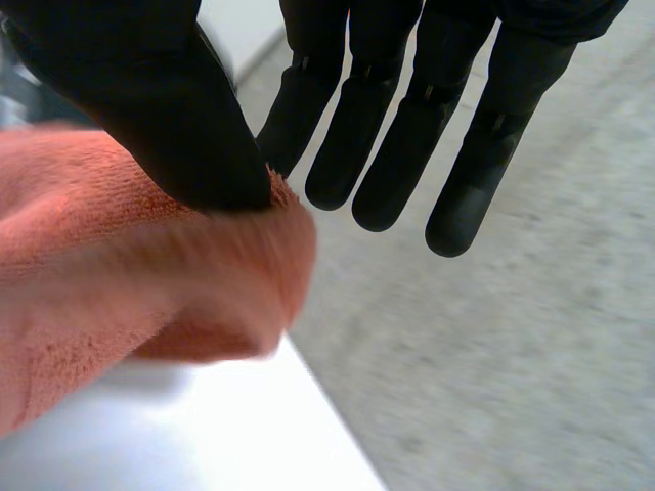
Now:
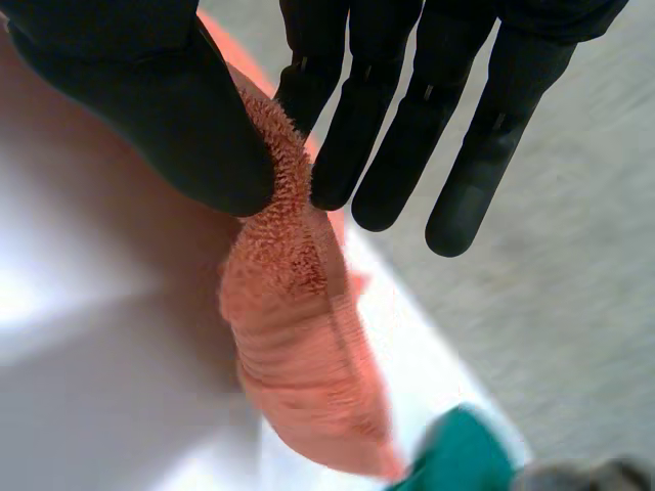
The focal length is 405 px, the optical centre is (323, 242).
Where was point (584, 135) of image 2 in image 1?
[625, 423]
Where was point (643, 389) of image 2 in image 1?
out of view
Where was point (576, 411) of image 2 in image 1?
out of view
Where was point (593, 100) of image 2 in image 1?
[626, 388]
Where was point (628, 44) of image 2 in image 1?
[649, 339]
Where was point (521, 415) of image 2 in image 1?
out of view
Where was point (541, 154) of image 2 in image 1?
[583, 437]
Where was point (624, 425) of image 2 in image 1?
out of view
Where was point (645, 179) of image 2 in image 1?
out of view
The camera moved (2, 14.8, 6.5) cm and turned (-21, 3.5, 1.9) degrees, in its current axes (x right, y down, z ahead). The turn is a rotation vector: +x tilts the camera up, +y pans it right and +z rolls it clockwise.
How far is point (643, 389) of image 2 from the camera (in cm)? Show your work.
Same point in image 1: out of view, so can't triangulate
Depth ≈ 49.3 cm
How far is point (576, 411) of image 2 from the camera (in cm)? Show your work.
Same point in image 1: out of view, so can't triangulate
Depth ≈ 52.8 cm
